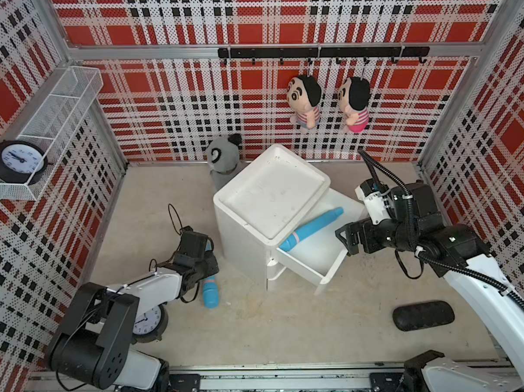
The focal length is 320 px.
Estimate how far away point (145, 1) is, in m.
0.825
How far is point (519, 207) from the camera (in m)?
0.827
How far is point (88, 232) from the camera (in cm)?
104.6
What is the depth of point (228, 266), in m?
0.952
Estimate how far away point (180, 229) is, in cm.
86.6
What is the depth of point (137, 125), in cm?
114.3
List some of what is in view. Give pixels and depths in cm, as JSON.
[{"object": "plush doll pink shorts", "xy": [354, 93], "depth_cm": 95.4}, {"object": "plush doll blue shorts", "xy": [303, 91], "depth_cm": 93.1}, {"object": "black alarm clock in basket", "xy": [14, 161], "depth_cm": 64.7}]
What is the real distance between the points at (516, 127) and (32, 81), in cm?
124.6
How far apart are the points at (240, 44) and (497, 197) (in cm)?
84.8
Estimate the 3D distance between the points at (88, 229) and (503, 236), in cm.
124.9
